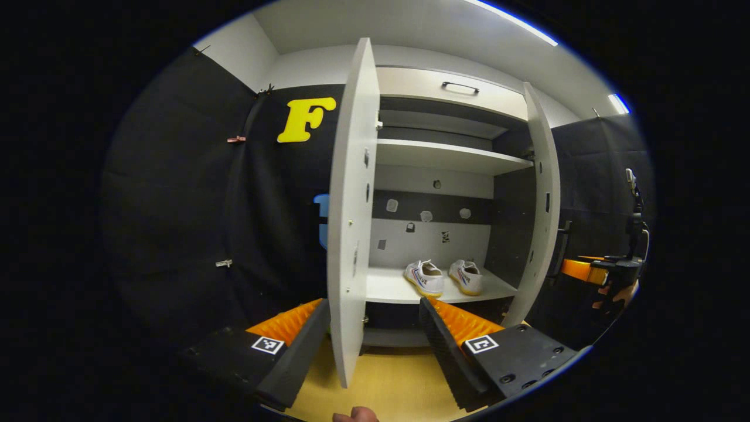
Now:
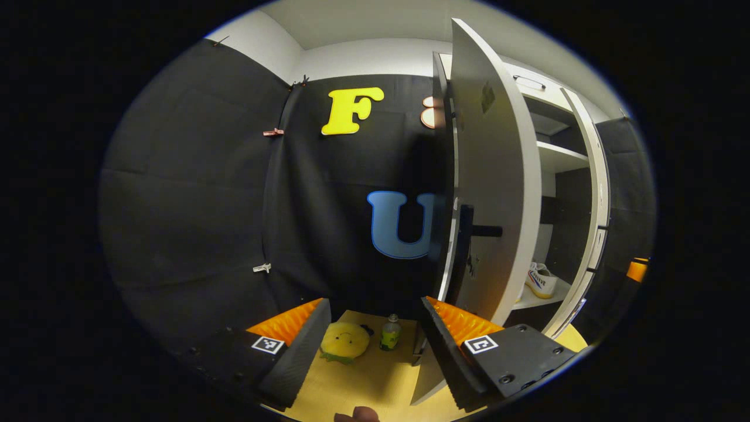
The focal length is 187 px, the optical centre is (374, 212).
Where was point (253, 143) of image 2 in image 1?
[218, 150]
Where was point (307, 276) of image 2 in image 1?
[263, 272]
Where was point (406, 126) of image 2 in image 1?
hidden
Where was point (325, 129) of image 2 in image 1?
[280, 137]
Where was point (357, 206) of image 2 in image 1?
[305, 208]
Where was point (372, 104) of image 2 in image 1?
[324, 113]
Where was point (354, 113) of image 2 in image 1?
[307, 123]
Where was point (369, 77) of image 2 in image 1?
[327, 86]
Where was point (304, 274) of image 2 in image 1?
[260, 269]
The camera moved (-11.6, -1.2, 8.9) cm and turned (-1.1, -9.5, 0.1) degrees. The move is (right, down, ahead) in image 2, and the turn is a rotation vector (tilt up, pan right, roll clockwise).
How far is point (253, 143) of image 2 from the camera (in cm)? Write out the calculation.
In image 1: (218, 150)
Lens distortion: too large to triangulate
Estimated depth ≈ 67.8 cm
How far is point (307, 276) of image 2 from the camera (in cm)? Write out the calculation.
In image 1: (263, 272)
Lens distortion: too large to triangulate
Estimated depth ≈ 81.1 cm
